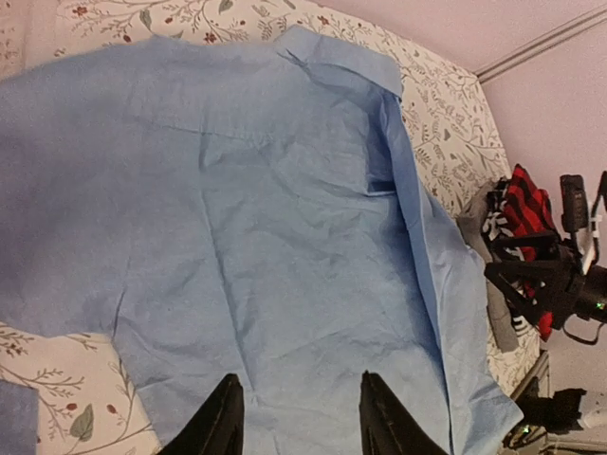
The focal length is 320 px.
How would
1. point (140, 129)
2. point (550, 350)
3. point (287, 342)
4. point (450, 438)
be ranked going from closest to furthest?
point (140, 129), point (287, 342), point (450, 438), point (550, 350)

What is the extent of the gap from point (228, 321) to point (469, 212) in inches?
15.17

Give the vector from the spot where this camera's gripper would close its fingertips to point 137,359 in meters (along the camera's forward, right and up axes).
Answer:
(0.109, -0.121, -0.048)

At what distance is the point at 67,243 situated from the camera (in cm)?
19.3

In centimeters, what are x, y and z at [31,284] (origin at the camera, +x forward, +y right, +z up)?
(17.2, -19.2, -4.4)

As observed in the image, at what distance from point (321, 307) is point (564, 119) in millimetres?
710

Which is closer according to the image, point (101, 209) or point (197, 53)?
point (101, 209)

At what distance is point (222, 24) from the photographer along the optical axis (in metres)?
0.304

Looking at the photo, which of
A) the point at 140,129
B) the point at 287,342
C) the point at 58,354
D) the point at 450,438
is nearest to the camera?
the point at 58,354

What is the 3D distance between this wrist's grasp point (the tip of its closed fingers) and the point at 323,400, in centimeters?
21.6

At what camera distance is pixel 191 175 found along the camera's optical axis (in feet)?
0.840

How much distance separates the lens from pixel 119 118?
9.08 inches

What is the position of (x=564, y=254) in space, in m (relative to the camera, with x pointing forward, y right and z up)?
(0.248, 0.264, -0.031)

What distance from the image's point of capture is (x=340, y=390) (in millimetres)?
286

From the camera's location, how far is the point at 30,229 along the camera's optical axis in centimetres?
17.9

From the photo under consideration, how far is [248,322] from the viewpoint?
256 mm

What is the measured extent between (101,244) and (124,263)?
0.023m

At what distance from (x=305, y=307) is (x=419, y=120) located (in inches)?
13.34

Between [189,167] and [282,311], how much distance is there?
0.480 ft

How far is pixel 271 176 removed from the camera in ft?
0.971

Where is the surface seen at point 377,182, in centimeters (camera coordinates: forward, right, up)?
(34.8, 8.4, 4.5)

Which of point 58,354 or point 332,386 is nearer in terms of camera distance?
point 58,354

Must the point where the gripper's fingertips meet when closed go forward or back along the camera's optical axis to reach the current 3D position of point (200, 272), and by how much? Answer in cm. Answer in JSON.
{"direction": "forward", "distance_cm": 15.1}

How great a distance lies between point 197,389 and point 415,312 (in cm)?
25.0

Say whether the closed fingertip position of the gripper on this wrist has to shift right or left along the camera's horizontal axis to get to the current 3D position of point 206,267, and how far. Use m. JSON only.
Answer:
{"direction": "left", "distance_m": 0.075}

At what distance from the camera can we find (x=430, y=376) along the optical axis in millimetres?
329

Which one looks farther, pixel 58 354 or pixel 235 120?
pixel 235 120
